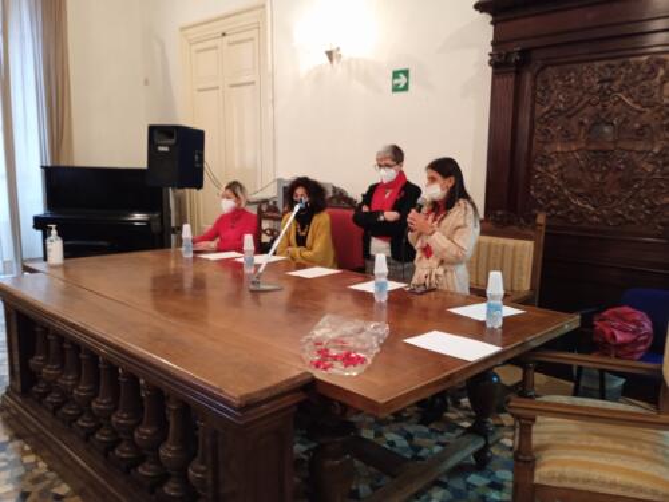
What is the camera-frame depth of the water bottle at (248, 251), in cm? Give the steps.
Opposite edges: (248, 233), (248, 274)
Actual span across the view: about 26.2 cm
Span in pixels = 274 - 233 = 41 px
Focal length: about 540 px
Distance = focal length * actual span / span in pixels = 540 * 26.2 / 41 = 345.1 cm
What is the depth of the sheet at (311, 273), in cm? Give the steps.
Opposite edges: (287, 273), (340, 271)
Actual span across the view: about 34.1 cm
Span in pixels = sqrt((340 - 287)^2 + (273 - 271)^2) = 53 px
Distance = focal length * actual span / span in pixels = 540 * 34.1 / 53 = 347.4 cm
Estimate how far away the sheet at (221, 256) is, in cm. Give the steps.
Opposite edges: (198, 257), (241, 254)
Actual span across the view: about 32.9 cm
Span in pixels = sqrt((241 - 198)^2 + (257 - 254)^2) = 43 px
Distance = focal length * actual span / span in pixels = 540 * 32.9 / 43 = 413.2 cm
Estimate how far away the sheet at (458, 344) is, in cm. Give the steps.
Opposite edges: (404, 340), (501, 349)
Actual span across the view: about 36.1 cm
Span in pixels = sqrt((501 - 404)^2 + (349 - 340)^2) = 97 px
Distance = focal length * actual span / span in pixels = 540 * 36.1 / 97 = 201.0 cm
